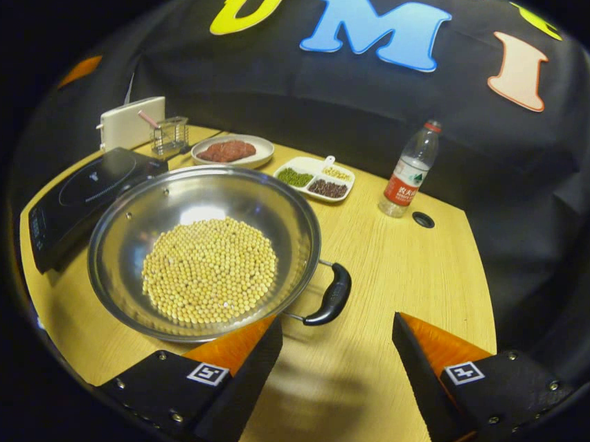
**I want to know how far pixel (224, 223) is from the camera.**
12.1 inches

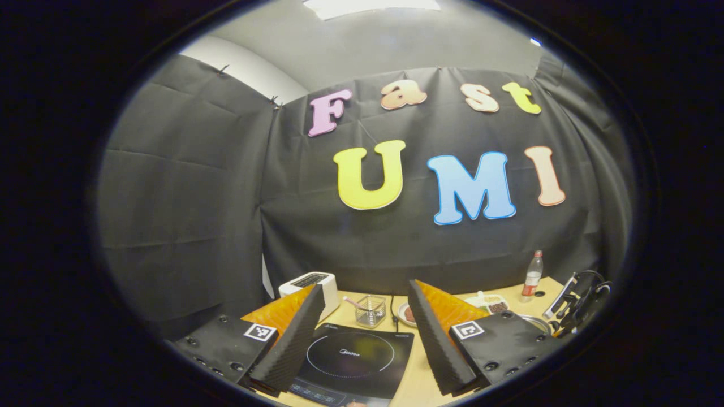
**I want to know how far pixel (273, 128) is from the camera.**
43.3 inches

